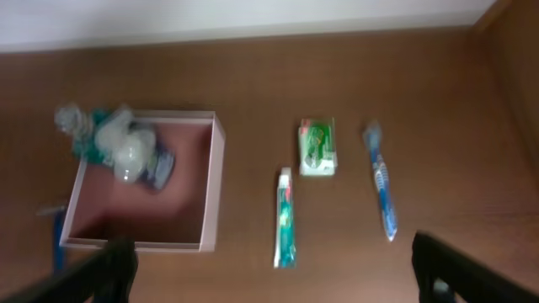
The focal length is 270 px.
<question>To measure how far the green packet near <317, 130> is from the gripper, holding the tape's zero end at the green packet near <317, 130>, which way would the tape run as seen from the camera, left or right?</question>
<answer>Left</answer>
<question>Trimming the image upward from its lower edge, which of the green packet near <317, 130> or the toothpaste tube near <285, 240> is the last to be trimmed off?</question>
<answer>The green packet</answer>
